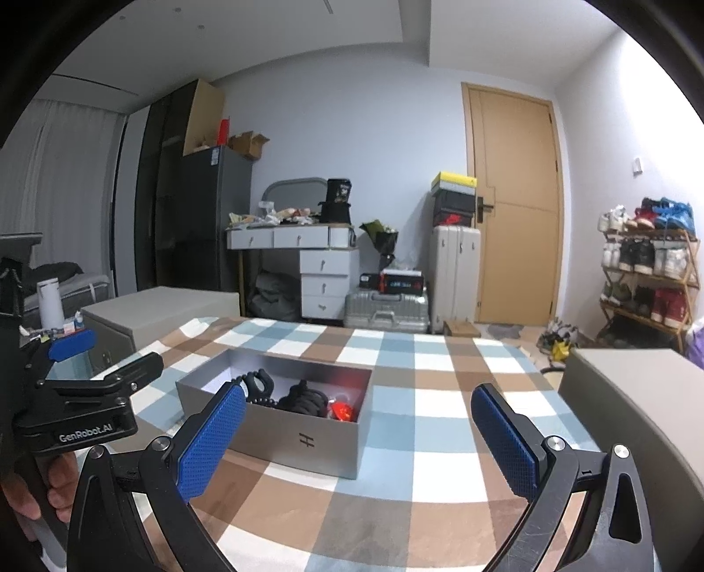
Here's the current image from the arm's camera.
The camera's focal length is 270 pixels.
Input: Verify: the grey box at pixel [304, 440] has smaller depth from the camera than the point at [514, 196].
Output: Yes
Input: how far between the grey box at pixel [304, 440] and the point at [251, 206]
In m, please. Roughly is fine. Number only.
Output: 2.4
Input: Estimate depth: the point at [432, 237]. In m, please. Roughly is fine. Number only.
Output: 1.8
Input: What's the depth of the point at [537, 122] in this frame (m)? Roughly is fine. Number only.
Output: 1.6
Input: Find the depth of the point at [251, 206]. In m, please. Roughly is fine. Number only.
Output: 2.2
Input: Give an estimate of the distance between the point at [514, 196] and the point at [554, 312]. In m, please. Roughly is fine. Number only.
Output: 1.1
Input: How much distance separates the camera from the point at [250, 90] (m)? Roughly is fine. Number only.
Output: 1.9
